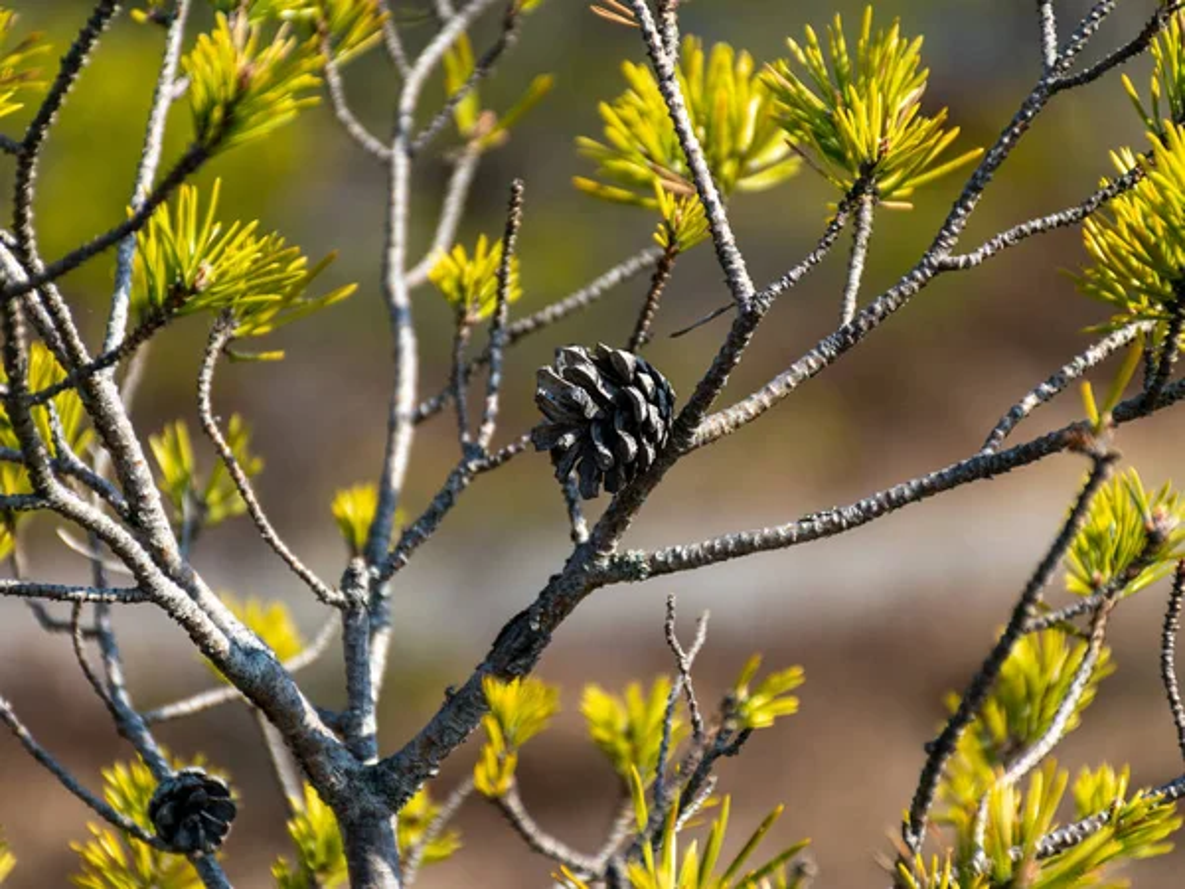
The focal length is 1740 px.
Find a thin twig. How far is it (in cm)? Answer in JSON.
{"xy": [998, 654], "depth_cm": 41.7}
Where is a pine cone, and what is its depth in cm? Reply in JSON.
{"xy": [601, 415], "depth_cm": 48.1}
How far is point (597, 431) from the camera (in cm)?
47.9
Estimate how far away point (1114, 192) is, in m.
0.46
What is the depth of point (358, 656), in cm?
55.3
